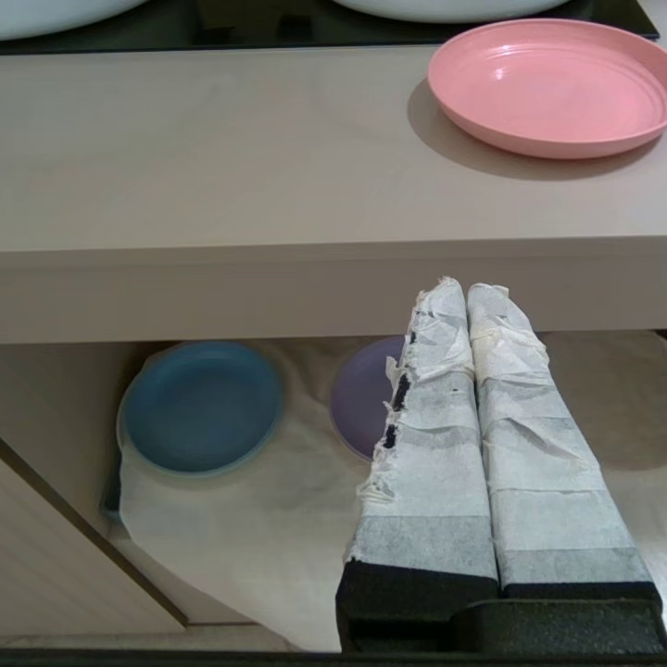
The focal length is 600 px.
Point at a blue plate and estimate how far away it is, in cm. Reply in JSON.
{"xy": [204, 407], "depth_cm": 76.6}
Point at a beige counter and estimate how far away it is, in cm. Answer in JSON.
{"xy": [145, 157], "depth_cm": 43.1}
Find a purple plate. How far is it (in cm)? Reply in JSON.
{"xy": [366, 393], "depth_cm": 77.5}
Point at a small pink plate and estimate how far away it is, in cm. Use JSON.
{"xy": [560, 85], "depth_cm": 48.2}
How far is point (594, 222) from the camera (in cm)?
37.8
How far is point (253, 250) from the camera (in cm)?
37.1
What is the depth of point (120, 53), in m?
0.54
